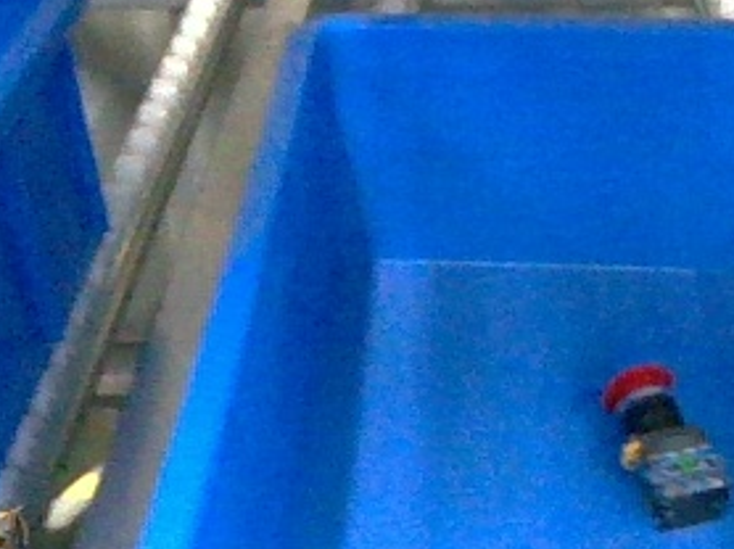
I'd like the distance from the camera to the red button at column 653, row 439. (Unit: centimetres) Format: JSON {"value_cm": 51.2}
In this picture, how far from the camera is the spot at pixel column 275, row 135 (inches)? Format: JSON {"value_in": 20.7}
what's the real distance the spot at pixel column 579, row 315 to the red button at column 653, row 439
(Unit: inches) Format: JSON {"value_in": 5.2}
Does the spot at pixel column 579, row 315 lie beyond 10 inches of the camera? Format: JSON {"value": true}
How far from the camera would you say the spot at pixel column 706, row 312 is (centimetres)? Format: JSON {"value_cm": 62.8}
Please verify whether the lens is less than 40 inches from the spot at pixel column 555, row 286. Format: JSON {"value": true}
